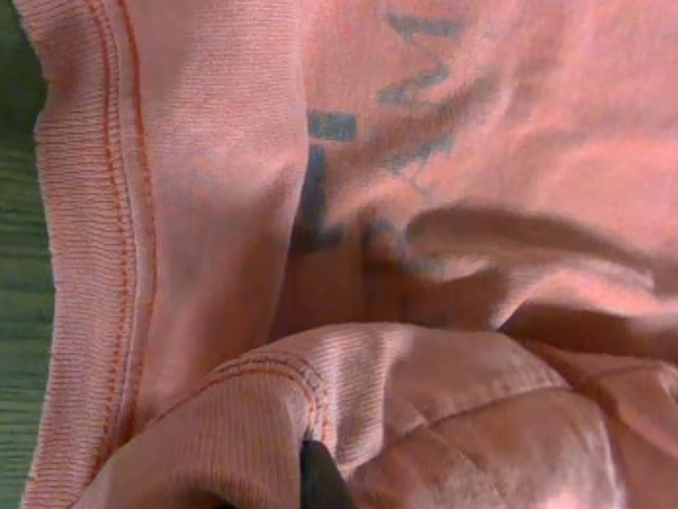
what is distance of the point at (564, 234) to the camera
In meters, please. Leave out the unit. 0.21
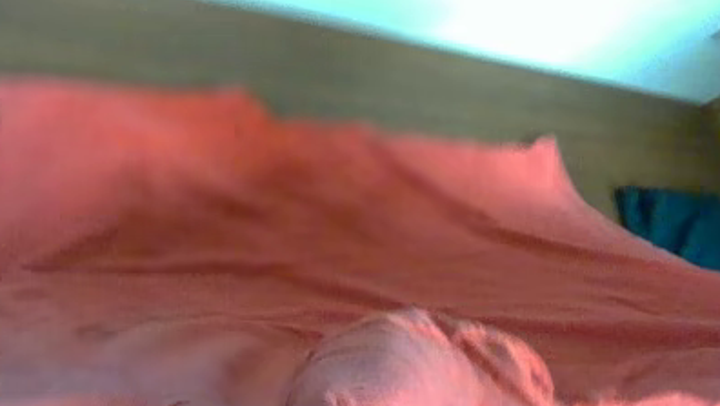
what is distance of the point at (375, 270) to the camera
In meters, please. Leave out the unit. 0.49
